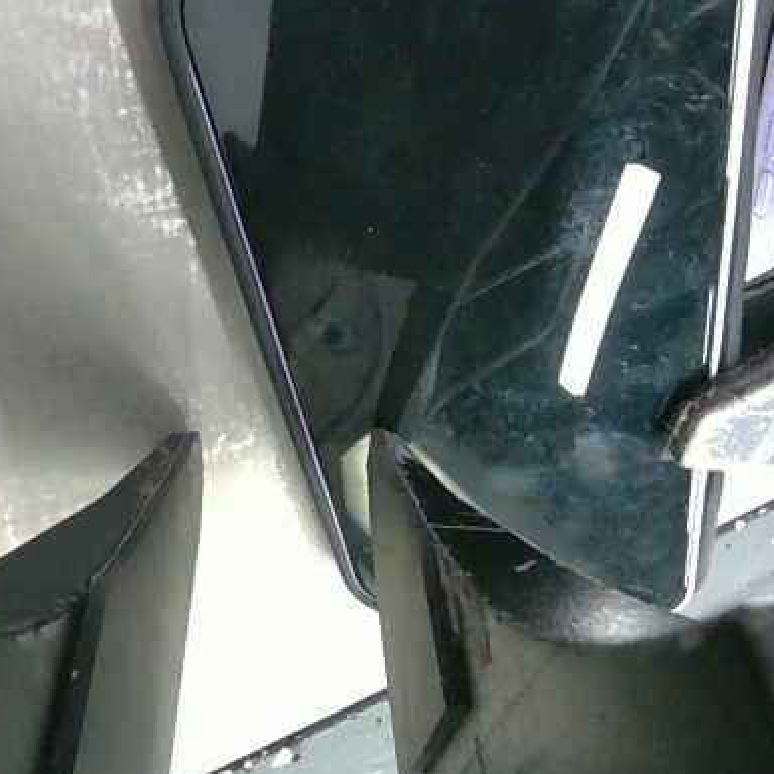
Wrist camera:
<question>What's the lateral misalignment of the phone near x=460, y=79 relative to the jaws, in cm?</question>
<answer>Right: 2.4 cm.</answer>
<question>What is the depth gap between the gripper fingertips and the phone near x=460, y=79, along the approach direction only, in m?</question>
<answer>Approx. 0.017 m.</answer>
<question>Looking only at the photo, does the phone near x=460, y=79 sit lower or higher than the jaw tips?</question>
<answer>Higher.</answer>
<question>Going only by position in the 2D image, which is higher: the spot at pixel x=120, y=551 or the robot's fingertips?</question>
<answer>The robot's fingertips.</answer>
